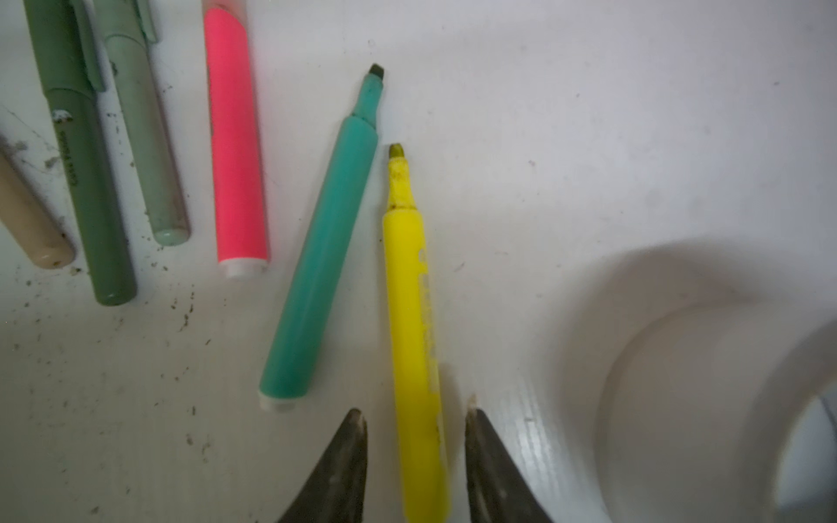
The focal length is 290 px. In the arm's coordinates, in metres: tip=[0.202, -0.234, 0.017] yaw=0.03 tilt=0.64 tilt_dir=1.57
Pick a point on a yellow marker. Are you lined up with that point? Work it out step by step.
Yellow marker: at (423, 454)
Where the gripper would land if it went straight down: (415, 430)
Offset right in the picture ≈ 0.003 m
Offset up in the picture ≈ -0.007 m
Picture right, in the arm's axes = (cos(yaw), sin(yaw)) = (cos(0.03), sin(0.03)) = (1.000, 0.030)
Picture up, in the arm's axes = (-sin(yaw), cos(yaw)) = (-0.030, 1.000)
Move = offset right × picture right + offset up × picture up = 0.003 × (1.000, 0.030) + (-0.007) × (-0.030, 1.000) = (0.003, -0.007) m
Target = tip + move = (0.202, -0.234) + (0.003, -0.007) = (0.205, -0.241) m
Distance to move = √(0.003² + (-0.007)²) = 0.008 m
Lined up (within 0.02 m)? 0.008 < 0.02, so yes
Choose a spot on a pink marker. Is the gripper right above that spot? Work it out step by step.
Pink marker: at (236, 166)
Where the gripper would land if it went straight down: (415, 430)
Offset right in the picture ≈ -0.065 m
Offset up in the picture ≈ 0.084 m
Picture right, in the arm's axes = (cos(yaw), sin(yaw)) = (cos(0.03), sin(0.03)) = (1.000, 0.030)
Picture up, in the arm's axes = (-sin(yaw), cos(yaw)) = (-0.030, 1.000)
Move = offset right × picture right + offset up × picture up = -0.065 × (1.000, 0.030) + 0.084 × (-0.030, 1.000) = (-0.068, 0.082) m
Target = tip + move = (0.202, -0.234) + (-0.068, 0.082) = (0.134, -0.152) m
Distance to move = √((-0.068)² + 0.082²) = 0.107 m
Lined up (within 0.02 m)? 0.107 ≥ 0.02, so no
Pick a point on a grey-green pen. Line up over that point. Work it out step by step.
Grey-green pen: at (126, 26)
Where the gripper would land if it went straight down: (415, 430)
Offset right in the picture ≈ -0.116 m
Offset up in the picture ≈ 0.142 m
Picture right, in the arm's axes = (cos(yaw), sin(yaw)) = (cos(0.03), sin(0.03)) = (1.000, 0.030)
Picture up, in the arm's axes = (-sin(yaw), cos(yaw)) = (-0.030, 1.000)
Move = offset right × picture right + offset up × picture up = -0.116 × (1.000, 0.030) + 0.142 × (-0.030, 1.000) = (-0.120, 0.139) m
Target = tip + move = (0.202, -0.234) + (-0.120, 0.139) = (0.082, -0.095) m
Distance to move = √((-0.120)² + 0.139²) = 0.184 m
Already lined up (within 0.02 m)? 0.184 ≥ 0.02, so no
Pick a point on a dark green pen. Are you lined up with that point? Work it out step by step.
Dark green pen: at (76, 77)
Where the gripper would land if it went straight down: (415, 430)
Offset right in the picture ≈ -0.132 m
Offset up in the picture ≈ 0.121 m
Picture right, in the arm's axes = (cos(yaw), sin(yaw)) = (cos(0.03), sin(0.03)) = (1.000, 0.030)
Picture up, in the arm's axes = (-sin(yaw), cos(yaw)) = (-0.030, 1.000)
Move = offset right × picture right + offset up × picture up = -0.132 × (1.000, 0.030) + 0.121 × (-0.030, 1.000) = (-0.136, 0.117) m
Target = tip + move = (0.202, -0.234) + (-0.136, 0.117) = (0.066, -0.117) m
Distance to move = √((-0.136)² + 0.117²) = 0.179 m
Lined up (within 0.02 m)? 0.179 ≥ 0.02, so no
